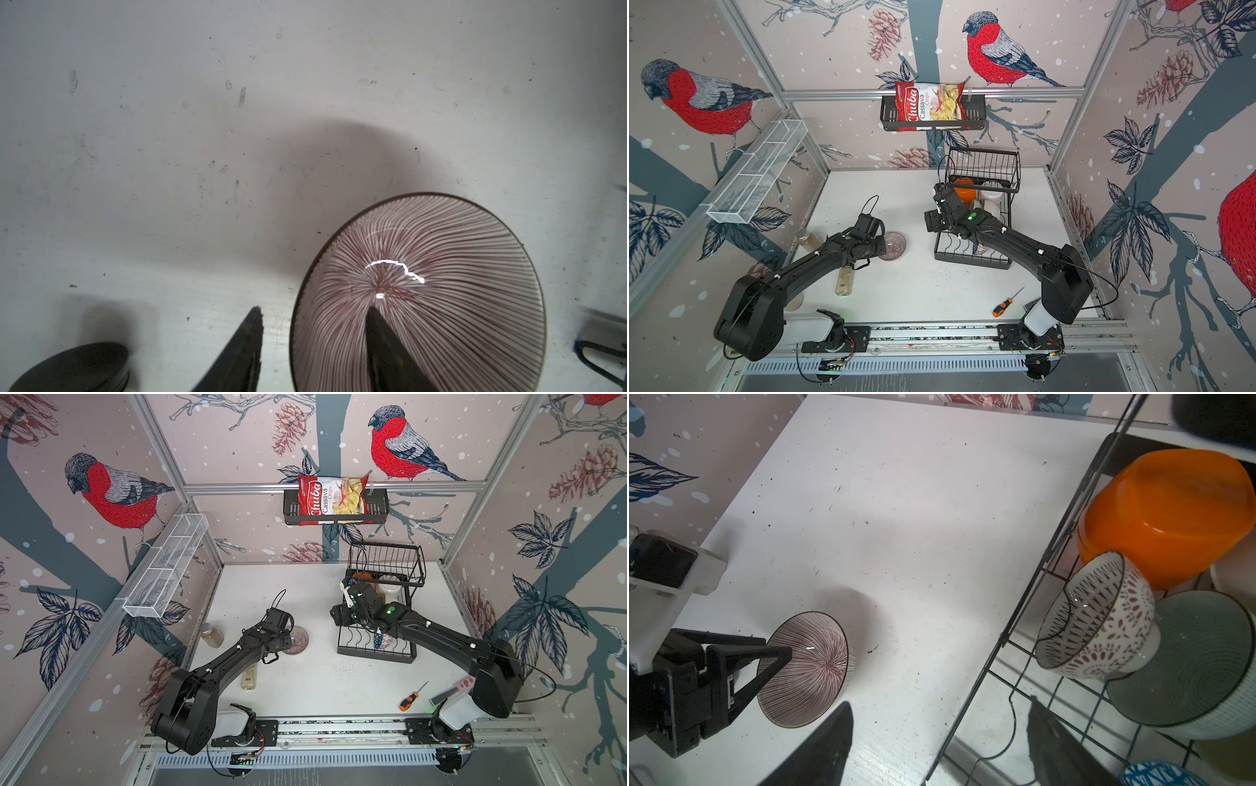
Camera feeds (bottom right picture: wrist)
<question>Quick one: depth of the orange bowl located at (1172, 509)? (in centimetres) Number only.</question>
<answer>17.5</answer>
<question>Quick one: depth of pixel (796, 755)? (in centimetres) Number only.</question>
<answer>6.5</answer>
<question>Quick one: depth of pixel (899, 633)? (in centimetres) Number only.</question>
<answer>29.6</answer>
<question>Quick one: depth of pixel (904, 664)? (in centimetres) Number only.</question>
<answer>28.2</answer>
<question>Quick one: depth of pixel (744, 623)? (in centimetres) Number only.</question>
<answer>35.1</answer>
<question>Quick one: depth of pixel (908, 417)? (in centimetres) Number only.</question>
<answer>42.6</answer>
